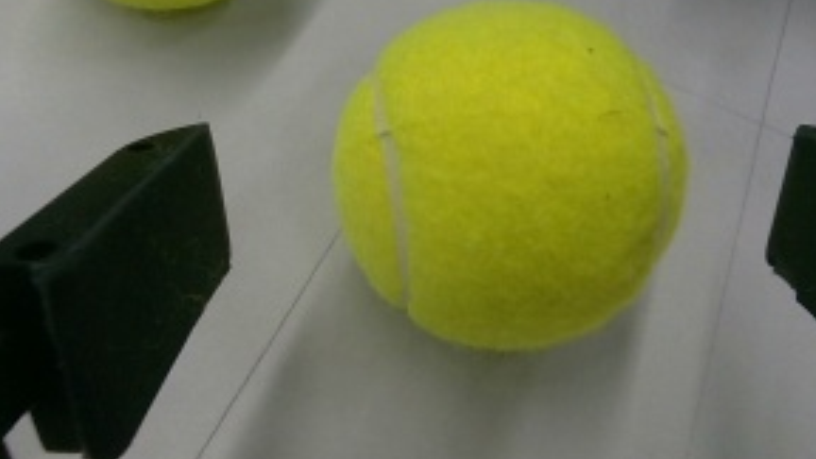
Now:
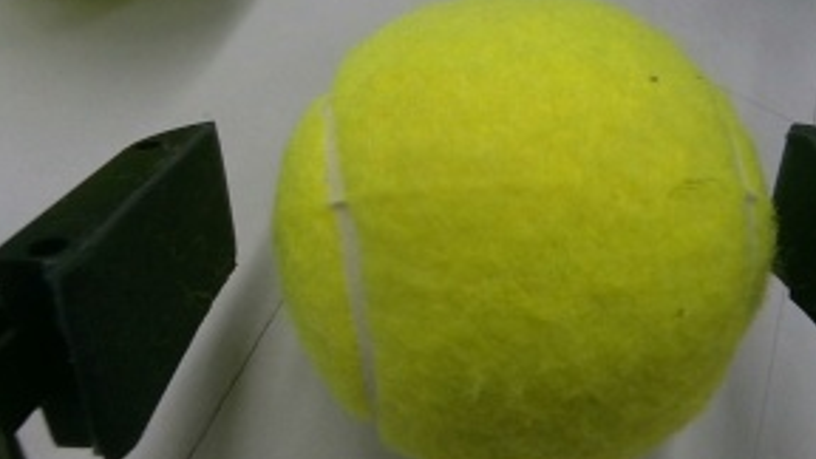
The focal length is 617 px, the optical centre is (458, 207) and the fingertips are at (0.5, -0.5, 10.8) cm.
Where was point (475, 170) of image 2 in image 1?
[472, 103]
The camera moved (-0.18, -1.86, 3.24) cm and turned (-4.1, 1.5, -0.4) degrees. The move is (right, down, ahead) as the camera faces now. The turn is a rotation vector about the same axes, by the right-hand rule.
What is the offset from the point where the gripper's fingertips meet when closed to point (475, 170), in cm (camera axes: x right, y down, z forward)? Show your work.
Same point in image 1: (472, 103)
Lens distortion: small
With the camera's turn undone = (472, 103) rotated by (4.1, -1.5, 0.4) degrees = (457, 57)
Shift in y = 57 - 170 = -113 px
Pixels from centre = 57 - 207 = -150 px
Depth = (focal length * move down - pixels from centre * move ahead) / shift = (617 * (-1.86) - (-150) * 3.24) / (-113) = (-1147.62 - (-486)) / (-113) = -661.62 / (-113) = 5.9 cm
Right of the camera = (x - centre x) * depth / focal length = (475 - 458) * 5.9 / 617 = 0.2 cm
Down from the camera = (y - centre y) * depth / focal length = (170 - 207) * 5.9 / 617 = -0.4 cm
Offset = (right, down, depth) - fingertips = (0.2, -0.4, 5.9) - (0.5, -0.5, 10.8) = (-0.3, 0.1, -4.9) cm
Is that point where the fingertips would close? maybe
